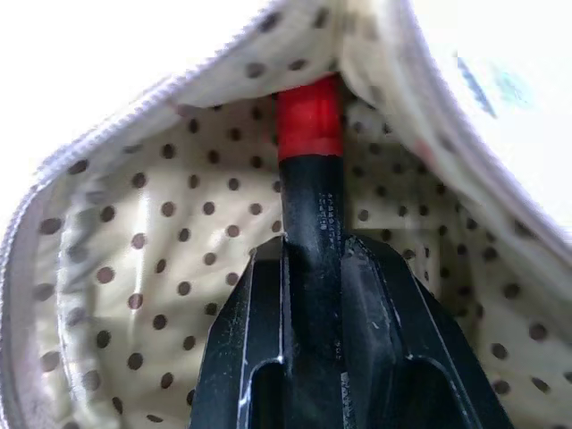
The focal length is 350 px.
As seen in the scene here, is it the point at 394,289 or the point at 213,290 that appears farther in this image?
the point at 213,290

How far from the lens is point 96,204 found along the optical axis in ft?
0.275

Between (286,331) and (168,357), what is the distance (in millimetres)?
47

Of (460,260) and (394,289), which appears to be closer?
(394,289)

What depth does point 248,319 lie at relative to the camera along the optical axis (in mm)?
64

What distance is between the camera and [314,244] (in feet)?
0.301

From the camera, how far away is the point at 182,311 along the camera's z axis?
96 mm

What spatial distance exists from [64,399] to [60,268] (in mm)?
29

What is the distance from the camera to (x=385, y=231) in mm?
111

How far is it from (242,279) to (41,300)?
45mm

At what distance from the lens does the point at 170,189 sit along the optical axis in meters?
0.091

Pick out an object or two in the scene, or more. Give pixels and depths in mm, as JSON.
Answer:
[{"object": "red marker", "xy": [309, 121], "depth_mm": 90}]

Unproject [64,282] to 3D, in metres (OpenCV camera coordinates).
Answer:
(-0.051, 0.016, 0.082)

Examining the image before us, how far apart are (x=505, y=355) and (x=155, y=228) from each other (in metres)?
0.095

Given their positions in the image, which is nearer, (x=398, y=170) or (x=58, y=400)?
(x=58, y=400)

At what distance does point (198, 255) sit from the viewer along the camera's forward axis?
3.89 inches

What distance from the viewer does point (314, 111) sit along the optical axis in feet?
0.292

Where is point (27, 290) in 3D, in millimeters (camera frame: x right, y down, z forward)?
(-54, 16, 74)
